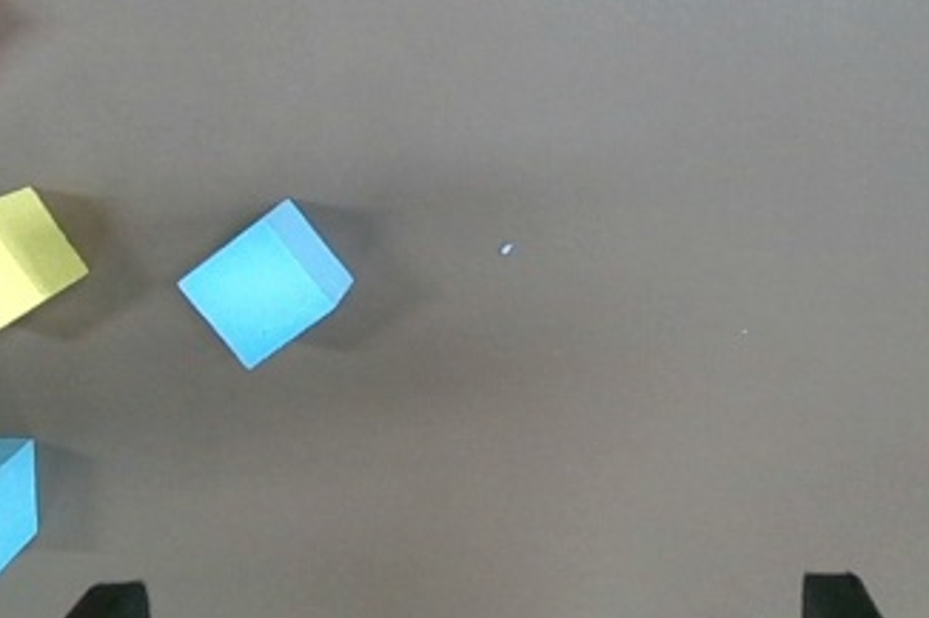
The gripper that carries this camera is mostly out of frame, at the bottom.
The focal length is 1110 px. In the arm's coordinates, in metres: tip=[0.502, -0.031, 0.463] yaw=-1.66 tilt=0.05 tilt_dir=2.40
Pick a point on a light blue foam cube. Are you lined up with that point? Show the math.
Light blue foam cube: pixel (274, 277)
Where the gripper would land: (547, 173)
Error right in the image ~ -0.142 m
Error up in the image ~ -0.045 m
Image right, in the arm's axes = (cos(yaw), sin(yaw)) = (cos(-1.66), sin(-1.66)) = (-0.089, -0.996)
Image up, in the arm's axes = (-sin(yaw), cos(yaw)) = (0.996, -0.089)
Move = error right * image right + error up * image up = -0.142 * (-0.089, -0.996) + (-0.045) * (0.996, -0.089) = (-0.032, 0.145) m
Target = tip + move = (0.502, -0.031) + (-0.032, 0.145) = (0.470, 0.114) m
Length of the move = sqrt((-0.032)**2 + 0.145**2) = 0.148 m
Lined up (within 0.02 m)? 0.148 >= 0.02, so no
